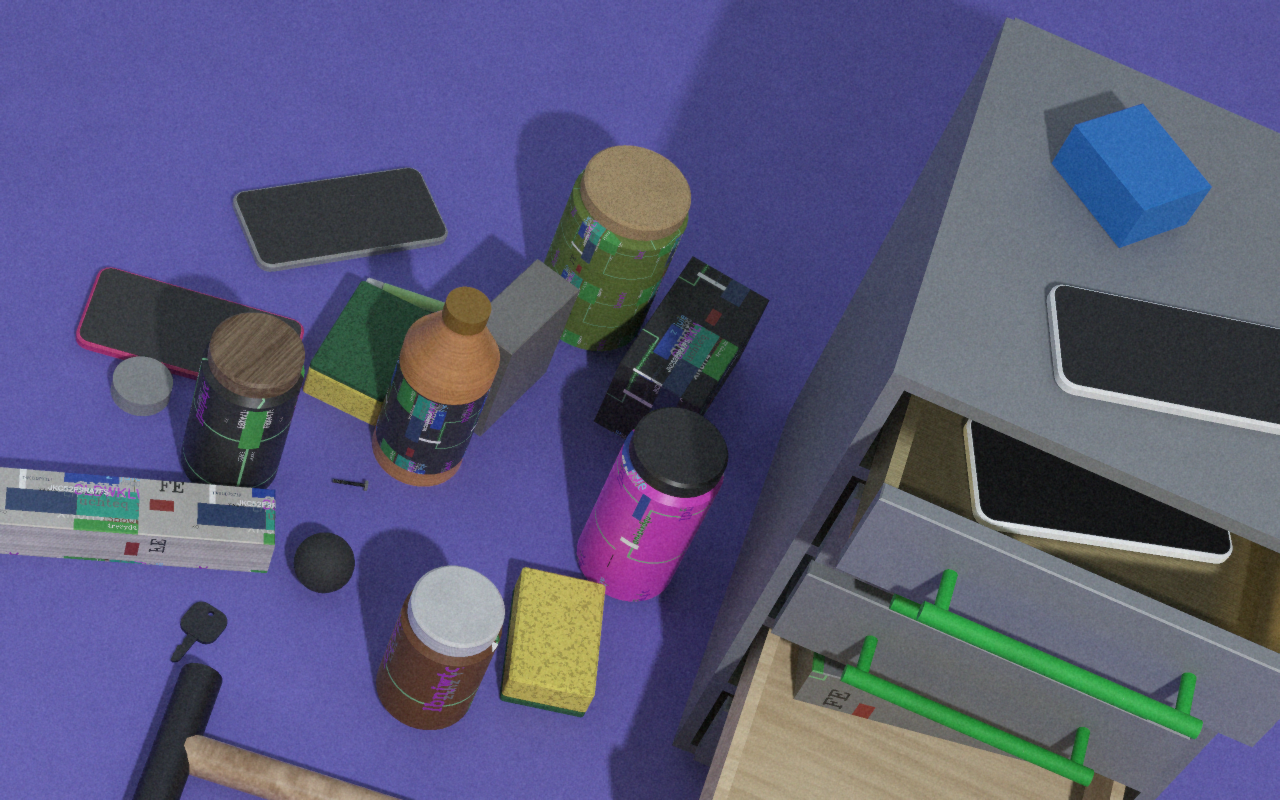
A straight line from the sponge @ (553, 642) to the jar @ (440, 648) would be 0.4 feet long.
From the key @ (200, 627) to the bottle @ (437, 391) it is 0.7 feet.
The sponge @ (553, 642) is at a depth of 5.3 feet.
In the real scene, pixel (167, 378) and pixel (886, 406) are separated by 1.9 feet, point to point.
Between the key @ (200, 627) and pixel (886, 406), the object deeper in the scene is the key @ (200, 627).
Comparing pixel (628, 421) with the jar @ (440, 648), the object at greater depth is pixel (628, 421).
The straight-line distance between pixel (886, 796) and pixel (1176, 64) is 3.0 feet.
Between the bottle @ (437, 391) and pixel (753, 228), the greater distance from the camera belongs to pixel (753, 228).
